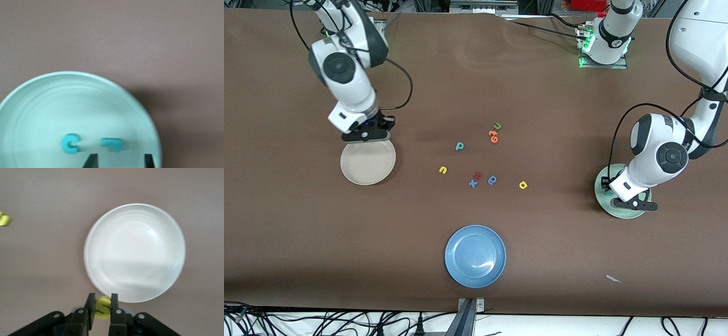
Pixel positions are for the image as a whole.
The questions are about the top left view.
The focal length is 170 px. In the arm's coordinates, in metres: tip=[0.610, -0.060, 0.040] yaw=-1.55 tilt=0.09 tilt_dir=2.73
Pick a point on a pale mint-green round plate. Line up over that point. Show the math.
Pale mint-green round plate: pixel (41, 105)
Where the gripper would land: (123, 145)
Error right in the picture: about -0.095 m
Error up in the picture: about 0.049 m
Picture right, in the arm's axes = (cos(yaw), sin(yaw)) = (cos(-1.55), sin(-1.55)) = (0.021, -1.000)
Picture up, in the arm's axes = (-sin(yaw), cos(yaw)) = (1.000, 0.021)
Move = error right * picture right + error up * picture up = -0.095 * (0.021, -1.000) + 0.049 * (1.000, 0.021) = (0.047, 0.096) m
New position = tip + move = (0.610, -0.060) + (0.047, 0.096) = (0.657, 0.036) m
Length of the move = sqrt(0.047^2 + 0.096^2) = 0.107 m
Already lined up (within 0.02 m)? 0.107 >= 0.02, so no
